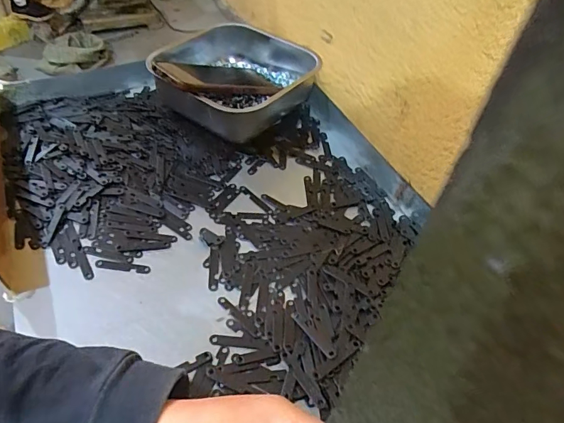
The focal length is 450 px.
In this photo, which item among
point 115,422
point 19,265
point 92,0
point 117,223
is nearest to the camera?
point 115,422

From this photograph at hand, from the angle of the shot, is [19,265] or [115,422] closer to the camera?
[115,422]

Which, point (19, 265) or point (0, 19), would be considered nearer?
point (19, 265)

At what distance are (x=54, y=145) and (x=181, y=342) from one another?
0.973ft

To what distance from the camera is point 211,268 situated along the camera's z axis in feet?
1.387

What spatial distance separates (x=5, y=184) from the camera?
1.518 feet

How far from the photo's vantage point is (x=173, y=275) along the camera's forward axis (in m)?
0.417

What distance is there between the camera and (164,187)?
489 mm

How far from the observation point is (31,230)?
16.92 inches

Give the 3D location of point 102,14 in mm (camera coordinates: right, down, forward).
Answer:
(-993, -1087, 2369)

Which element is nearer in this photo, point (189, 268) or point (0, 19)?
point (189, 268)

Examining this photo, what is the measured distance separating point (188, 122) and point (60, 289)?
26.2cm

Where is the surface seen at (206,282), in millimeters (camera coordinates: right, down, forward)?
(-71, 66, 412)

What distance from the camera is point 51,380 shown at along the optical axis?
0.849 feet

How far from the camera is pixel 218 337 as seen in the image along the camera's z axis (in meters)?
0.374

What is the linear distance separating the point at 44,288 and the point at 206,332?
0.154m

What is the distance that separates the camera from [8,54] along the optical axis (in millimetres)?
2125

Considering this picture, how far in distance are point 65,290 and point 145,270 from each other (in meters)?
0.072

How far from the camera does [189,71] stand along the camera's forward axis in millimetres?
583

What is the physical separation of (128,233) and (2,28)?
2.359 metres

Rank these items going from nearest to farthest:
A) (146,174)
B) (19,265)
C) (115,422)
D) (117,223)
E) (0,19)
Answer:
(115,422) → (19,265) → (117,223) → (146,174) → (0,19)

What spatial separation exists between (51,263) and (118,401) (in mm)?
210

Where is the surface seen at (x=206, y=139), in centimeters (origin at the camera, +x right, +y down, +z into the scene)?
(-9.4, -9.0, 54.5)
